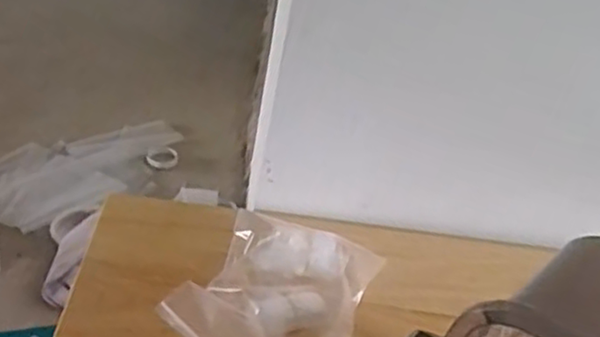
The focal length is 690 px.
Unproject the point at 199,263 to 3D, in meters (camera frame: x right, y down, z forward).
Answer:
(-0.118, 0.110, 0.792)

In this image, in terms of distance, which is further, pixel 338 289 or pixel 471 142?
pixel 471 142

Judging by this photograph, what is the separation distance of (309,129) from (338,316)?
239 mm

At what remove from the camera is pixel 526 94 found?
869mm

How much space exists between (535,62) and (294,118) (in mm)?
273

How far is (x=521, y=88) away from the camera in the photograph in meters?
0.868

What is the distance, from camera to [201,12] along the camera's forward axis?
8.220 ft

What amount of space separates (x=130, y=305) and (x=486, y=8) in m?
0.521

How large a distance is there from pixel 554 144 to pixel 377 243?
8.89 inches

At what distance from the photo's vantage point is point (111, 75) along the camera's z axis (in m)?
2.073

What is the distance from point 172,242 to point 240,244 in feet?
0.263

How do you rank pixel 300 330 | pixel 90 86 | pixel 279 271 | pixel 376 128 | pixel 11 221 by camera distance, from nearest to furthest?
pixel 300 330, pixel 279 271, pixel 376 128, pixel 11 221, pixel 90 86

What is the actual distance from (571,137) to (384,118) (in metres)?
0.207

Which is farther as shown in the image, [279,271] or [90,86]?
[90,86]

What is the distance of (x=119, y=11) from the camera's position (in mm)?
2263

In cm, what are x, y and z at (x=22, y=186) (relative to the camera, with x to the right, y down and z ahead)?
(-69.3, 4.1, 164.1)

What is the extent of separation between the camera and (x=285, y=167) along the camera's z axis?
2.884 ft

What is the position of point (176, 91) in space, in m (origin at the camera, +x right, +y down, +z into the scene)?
(-0.387, -0.238, 2.143)

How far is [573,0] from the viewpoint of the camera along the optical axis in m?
0.843

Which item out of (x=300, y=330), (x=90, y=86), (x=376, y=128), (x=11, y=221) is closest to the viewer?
(x=300, y=330)

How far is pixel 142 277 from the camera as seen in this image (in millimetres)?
746

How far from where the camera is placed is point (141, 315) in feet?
2.354

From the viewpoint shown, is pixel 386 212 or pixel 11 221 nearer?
pixel 386 212
